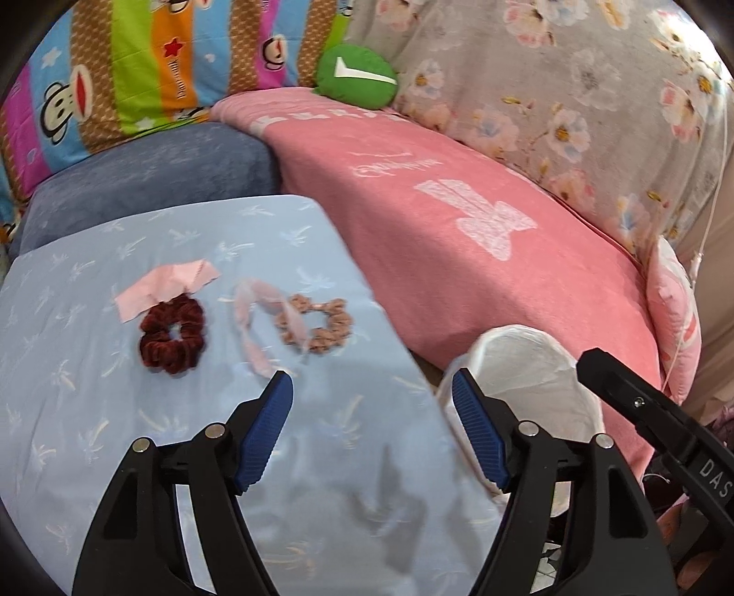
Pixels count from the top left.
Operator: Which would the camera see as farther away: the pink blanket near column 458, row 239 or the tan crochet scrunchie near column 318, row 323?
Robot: the pink blanket
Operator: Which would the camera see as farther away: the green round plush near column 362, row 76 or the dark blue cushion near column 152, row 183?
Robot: the green round plush
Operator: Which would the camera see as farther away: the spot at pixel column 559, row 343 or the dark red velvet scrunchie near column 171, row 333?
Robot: the spot at pixel column 559, row 343
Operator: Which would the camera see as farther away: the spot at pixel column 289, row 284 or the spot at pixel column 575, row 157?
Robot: the spot at pixel column 575, row 157
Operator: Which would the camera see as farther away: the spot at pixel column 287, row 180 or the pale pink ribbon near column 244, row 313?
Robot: the spot at pixel column 287, row 180
